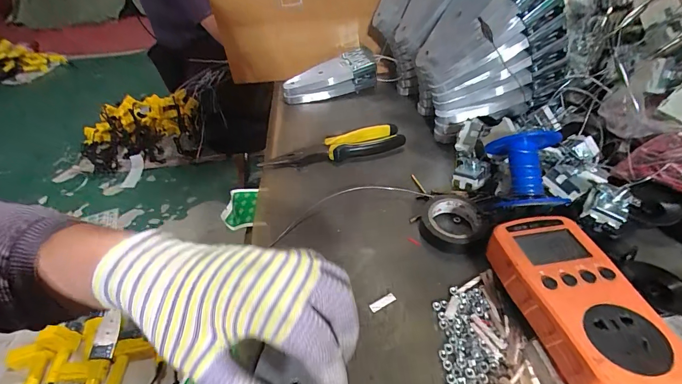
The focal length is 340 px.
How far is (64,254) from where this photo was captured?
0.746 ft

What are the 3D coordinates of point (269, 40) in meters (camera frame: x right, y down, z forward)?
(-0.128, -0.269, 0.603)

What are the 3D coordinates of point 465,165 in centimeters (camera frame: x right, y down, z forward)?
(14.4, -3.1, 39.1)

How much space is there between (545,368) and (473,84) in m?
0.327

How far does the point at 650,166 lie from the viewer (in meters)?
0.325

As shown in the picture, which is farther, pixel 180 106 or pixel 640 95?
pixel 180 106

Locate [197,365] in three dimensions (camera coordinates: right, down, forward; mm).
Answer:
(-78, 94, 184)

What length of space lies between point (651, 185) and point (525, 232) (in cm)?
17.6

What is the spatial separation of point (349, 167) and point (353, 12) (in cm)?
39.3

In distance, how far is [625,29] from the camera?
426mm

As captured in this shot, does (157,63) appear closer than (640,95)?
No

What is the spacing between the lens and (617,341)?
193mm

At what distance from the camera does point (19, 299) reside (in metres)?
0.245

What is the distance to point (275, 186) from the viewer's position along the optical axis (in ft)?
1.349

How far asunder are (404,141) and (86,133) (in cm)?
192.3

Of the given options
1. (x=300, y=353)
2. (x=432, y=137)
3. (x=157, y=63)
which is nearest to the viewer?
(x=300, y=353)

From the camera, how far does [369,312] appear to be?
0.288m

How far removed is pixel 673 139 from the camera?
0.335 metres

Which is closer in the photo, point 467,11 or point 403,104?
point 467,11

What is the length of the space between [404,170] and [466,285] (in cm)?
18.6

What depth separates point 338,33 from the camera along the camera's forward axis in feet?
1.886

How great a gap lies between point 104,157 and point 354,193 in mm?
1814

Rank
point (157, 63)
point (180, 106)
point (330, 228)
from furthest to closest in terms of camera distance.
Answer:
1. point (180, 106)
2. point (157, 63)
3. point (330, 228)
